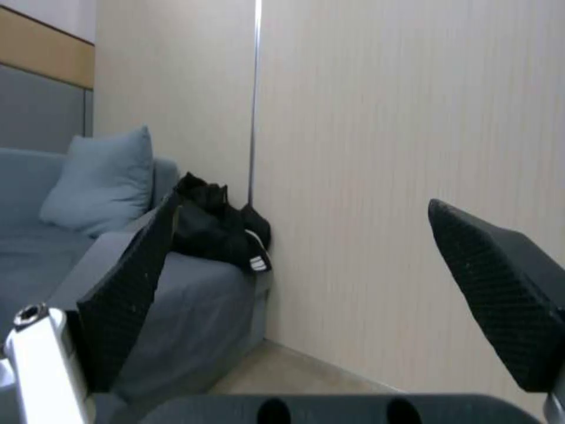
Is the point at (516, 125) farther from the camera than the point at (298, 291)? No.
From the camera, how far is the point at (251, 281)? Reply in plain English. The point at (251, 281) lies at roughly 1013 millimetres from the camera.
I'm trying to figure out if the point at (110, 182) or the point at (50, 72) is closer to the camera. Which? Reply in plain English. Of the point at (110, 182) and the point at (50, 72), the shallower in depth is the point at (110, 182).
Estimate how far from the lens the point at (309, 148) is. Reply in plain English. The point at (309, 148) appears at a camera distance of 1094 millimetres.
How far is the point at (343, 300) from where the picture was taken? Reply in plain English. The distance from the camera to the point at (343, 300) is 1048 millimetres.
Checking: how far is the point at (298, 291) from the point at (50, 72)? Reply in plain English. The point at (298, 291) and the point at (50, 72) are 1702 millimetres apart.
